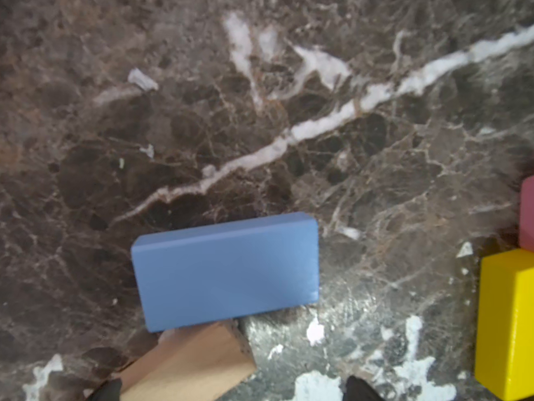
[request] Where along the depth axis is the light blue block near <235, 269>, counting from the camera in inches? Reply in plain English.
[reply] About 3.6 in from the camera.
[request] Test: the light blue block near <235, 269> width greater than 0.7 in?
[reply] Yep
[request] What would a ruler say the light blue block near <235, 269> is, lengthwise in inches? Reply in plain English.
[reply] I'd say 2.4 in.
